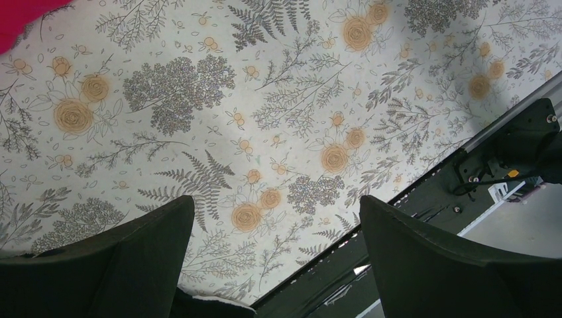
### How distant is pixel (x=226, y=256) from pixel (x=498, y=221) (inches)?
18.2 inches

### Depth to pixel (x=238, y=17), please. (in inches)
13.7 inches

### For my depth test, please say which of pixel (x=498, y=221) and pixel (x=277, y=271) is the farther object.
pixel (x=498, y=221)

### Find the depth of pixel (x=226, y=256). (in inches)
15.4 inches

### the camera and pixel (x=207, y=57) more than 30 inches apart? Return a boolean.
false

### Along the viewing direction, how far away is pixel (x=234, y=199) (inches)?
15.0 inches

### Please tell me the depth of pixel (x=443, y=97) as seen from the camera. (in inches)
16.9 inches

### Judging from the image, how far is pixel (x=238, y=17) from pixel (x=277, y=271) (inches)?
13.6 inches

